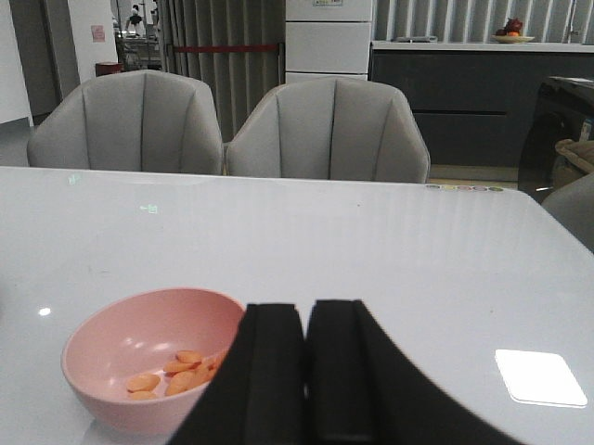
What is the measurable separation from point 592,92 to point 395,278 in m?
1.556

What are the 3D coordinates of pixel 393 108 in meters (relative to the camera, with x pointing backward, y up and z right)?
(-1.097, 0.247, 0.239)

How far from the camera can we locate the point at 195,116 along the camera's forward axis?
1149 mm

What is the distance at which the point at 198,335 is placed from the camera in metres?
0.399

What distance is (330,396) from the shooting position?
0.274 feet

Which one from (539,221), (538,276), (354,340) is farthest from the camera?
(539,221)

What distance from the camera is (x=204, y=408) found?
75 millimetres

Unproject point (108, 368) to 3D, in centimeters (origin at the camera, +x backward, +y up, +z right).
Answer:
(-36.1, -12.3, -14.6)

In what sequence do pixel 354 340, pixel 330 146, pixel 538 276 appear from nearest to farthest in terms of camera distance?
pixel 354 340 → pixel 538 276 → pixel 330 146

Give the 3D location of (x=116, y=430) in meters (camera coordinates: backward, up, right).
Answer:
(-0.327, -0.155, -0.126)

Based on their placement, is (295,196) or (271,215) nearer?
(271,215)

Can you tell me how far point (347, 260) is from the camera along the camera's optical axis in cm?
58.0

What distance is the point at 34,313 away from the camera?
463 mm

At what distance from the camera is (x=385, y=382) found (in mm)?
80

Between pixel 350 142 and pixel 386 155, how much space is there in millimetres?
105

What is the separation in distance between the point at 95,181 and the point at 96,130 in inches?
15.34

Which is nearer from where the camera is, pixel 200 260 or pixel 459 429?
pixel 459 429

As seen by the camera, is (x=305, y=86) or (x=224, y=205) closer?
(x=224, y=205)

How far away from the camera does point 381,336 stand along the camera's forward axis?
96 millimetres

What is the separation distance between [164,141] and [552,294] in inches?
38.23

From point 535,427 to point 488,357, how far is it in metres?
0.078

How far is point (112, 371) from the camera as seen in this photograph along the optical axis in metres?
0.363

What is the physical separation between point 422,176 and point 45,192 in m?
0.756
